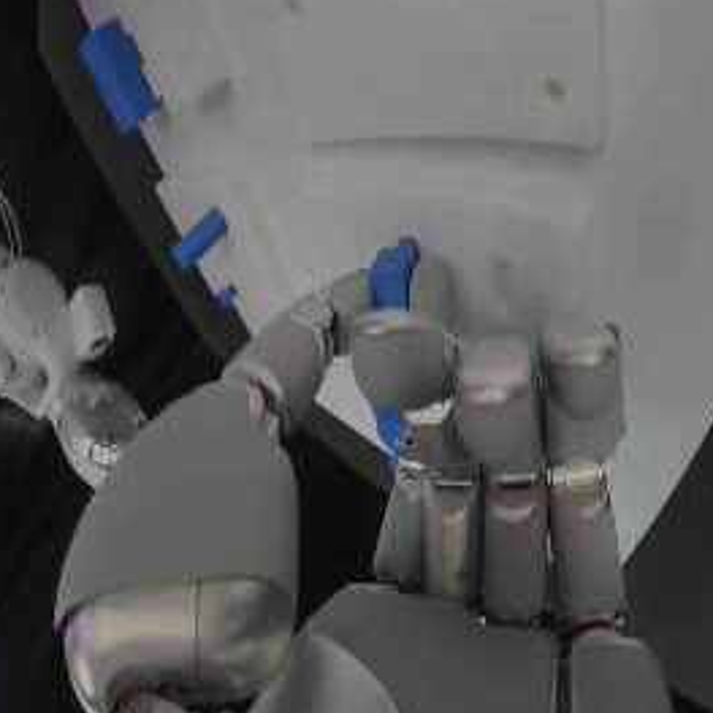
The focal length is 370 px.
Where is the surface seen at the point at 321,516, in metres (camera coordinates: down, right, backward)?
(0.279, -0.077, -0.770)

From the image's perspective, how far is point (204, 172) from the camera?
226 millimetres

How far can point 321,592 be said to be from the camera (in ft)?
2.217

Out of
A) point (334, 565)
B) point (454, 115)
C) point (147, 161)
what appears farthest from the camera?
point (334, 565)

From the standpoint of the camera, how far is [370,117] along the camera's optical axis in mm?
112

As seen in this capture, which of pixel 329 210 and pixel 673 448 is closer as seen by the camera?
pixel 673 448

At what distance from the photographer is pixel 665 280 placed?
0.266 feet

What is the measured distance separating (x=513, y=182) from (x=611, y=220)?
1.18 inches

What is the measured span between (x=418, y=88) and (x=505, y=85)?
2.6 centimetres

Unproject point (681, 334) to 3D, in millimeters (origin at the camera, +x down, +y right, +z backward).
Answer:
(-6, 97, -84)

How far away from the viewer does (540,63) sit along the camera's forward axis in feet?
0.227

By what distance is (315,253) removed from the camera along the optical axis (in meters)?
0.191

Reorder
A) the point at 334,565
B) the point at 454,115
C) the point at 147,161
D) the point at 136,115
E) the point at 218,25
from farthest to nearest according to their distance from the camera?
1. the point at 334,565
2. the point at 147,161
3. the point at 136,115
4. the point at 218,25
5. the point at 454,115

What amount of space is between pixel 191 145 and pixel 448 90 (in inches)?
7.82

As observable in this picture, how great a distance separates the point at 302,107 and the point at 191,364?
1229mm

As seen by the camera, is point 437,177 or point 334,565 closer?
point 437,177

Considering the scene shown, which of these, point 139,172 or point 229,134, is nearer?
point 229,134

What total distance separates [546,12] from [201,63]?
144 millimetres

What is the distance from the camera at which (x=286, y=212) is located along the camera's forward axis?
19.0 centimetres

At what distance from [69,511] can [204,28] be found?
1551mm

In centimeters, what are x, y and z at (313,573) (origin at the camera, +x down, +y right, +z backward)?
(35.7, -9.0, -70.3)

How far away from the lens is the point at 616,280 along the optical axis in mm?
92

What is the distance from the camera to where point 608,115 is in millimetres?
70
